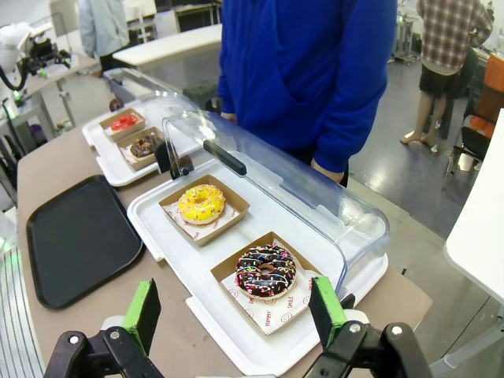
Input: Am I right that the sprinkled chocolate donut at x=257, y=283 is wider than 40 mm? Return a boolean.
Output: true
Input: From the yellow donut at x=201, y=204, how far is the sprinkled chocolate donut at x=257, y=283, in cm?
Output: About 20.8 cm, straight-line.
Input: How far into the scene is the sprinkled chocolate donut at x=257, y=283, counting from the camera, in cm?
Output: The camera is 41.2 cm from the sprinkled chocolate donut at x=257, y=283.
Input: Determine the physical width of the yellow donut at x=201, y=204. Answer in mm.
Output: 91 mm
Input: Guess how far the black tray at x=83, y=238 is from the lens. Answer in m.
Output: It's roughly 0.542 m from the lens.
